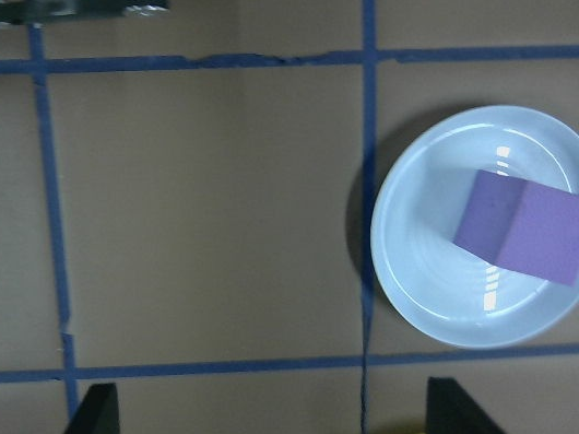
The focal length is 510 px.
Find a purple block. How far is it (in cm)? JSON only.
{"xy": [519, 225], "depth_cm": 33.8}
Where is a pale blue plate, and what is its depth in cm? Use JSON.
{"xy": [404, 276], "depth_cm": 40.4}
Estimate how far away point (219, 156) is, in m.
0.38
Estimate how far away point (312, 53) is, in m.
0.37
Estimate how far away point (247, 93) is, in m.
0.38
